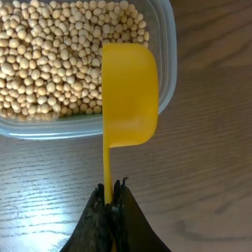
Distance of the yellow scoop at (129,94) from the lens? about 105 millimeters
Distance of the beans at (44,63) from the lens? about 172 millimeters
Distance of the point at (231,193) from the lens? about 293 millimeters
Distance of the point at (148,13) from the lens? about 180 millimeters
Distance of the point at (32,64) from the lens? about 169 millimeters
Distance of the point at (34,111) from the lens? about 173 millimeters
